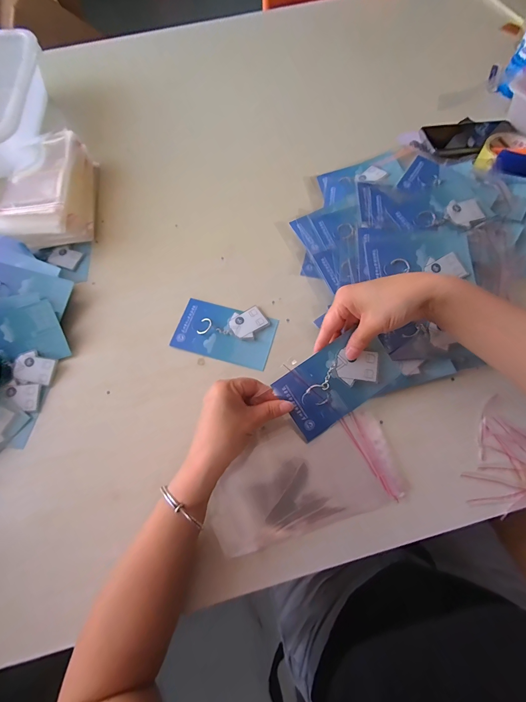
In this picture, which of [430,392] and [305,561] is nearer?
[305,561]

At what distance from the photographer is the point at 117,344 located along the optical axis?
431 mm

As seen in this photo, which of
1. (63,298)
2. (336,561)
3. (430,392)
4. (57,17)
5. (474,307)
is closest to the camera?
(474,307)

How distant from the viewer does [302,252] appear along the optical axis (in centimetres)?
45.6

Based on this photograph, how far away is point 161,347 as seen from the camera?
42.3 centimetres

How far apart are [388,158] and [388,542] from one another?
579mm

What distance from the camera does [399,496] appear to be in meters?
0.334

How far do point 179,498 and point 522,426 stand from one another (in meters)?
0.385

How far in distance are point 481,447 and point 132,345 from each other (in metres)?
0.460

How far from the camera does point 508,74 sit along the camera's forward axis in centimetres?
59.9

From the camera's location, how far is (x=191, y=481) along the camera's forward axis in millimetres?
279

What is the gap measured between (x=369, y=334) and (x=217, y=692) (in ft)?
3.524

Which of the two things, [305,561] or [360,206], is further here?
[360,206]

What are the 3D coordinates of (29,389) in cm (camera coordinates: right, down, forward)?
(-30.6, 5.1, 39.9)

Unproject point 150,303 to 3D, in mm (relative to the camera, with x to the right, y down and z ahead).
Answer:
(-170, -72, 458)

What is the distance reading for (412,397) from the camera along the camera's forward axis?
37.9 cm

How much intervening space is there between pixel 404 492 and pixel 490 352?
17.3cm

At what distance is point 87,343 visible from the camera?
17.10 inches

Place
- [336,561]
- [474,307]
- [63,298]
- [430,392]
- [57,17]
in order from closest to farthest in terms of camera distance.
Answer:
[474,307], [336,561], [430,392], [63,298], [57,17]

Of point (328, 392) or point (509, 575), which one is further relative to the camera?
point (509, 575)

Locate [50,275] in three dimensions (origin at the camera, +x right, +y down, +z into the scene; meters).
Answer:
(-0.313, -0.112, 0.447)

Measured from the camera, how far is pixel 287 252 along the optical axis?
0.459 m

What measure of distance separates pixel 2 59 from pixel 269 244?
0.675 meters
